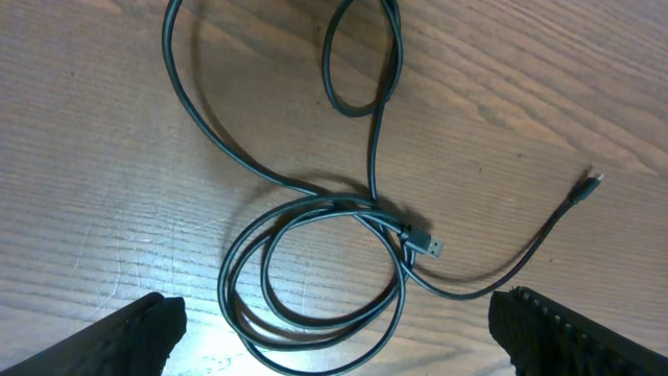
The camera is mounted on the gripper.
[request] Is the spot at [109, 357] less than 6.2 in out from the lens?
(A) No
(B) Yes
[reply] B
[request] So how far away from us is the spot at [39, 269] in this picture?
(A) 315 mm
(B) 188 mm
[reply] B
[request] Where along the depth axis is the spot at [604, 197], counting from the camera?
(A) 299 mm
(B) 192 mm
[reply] A
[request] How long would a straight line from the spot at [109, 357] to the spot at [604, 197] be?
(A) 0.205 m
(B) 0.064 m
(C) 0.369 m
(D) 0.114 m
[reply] C
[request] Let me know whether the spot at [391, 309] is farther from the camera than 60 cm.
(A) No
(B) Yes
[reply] A
